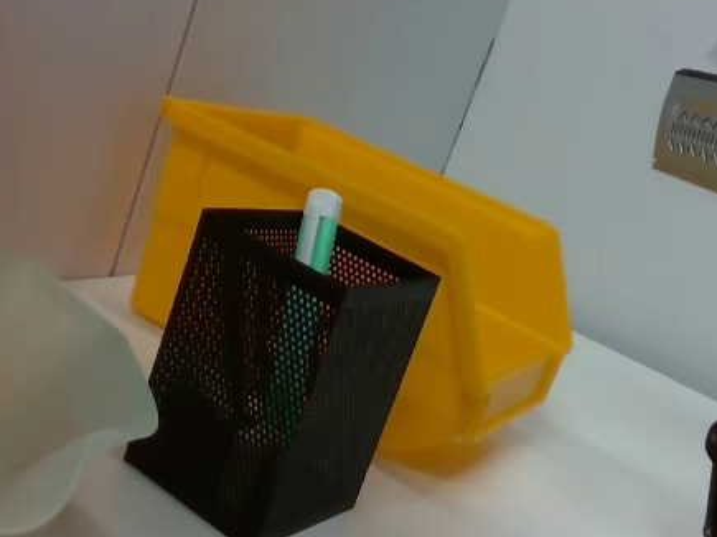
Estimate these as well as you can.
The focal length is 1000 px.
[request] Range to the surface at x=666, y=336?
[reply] 86.9 centimeters or so.
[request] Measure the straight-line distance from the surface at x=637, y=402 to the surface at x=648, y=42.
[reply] approx 31.8 centimeters
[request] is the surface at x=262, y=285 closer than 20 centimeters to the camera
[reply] No
